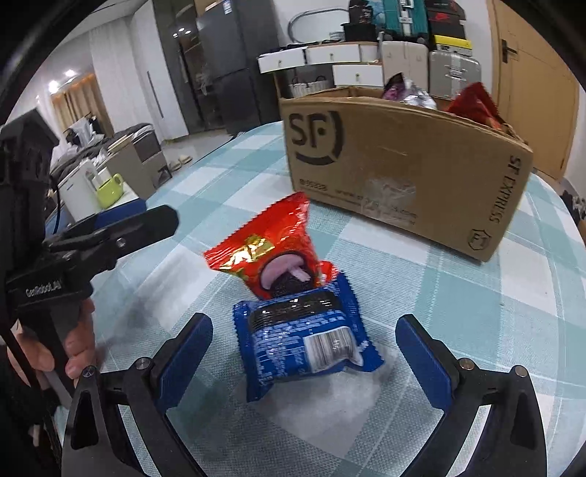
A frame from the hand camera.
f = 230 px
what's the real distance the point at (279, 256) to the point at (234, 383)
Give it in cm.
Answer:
I get 8.1 cm.
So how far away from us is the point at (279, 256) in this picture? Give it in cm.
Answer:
Maybe 10.2 cm.
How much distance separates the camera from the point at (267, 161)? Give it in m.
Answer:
Roughly 0.307 m.
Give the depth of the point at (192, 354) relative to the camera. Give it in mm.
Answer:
Approximately 82 mm.
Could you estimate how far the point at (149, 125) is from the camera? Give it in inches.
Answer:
Looks like 51.2 in.
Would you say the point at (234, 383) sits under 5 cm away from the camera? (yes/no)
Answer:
No
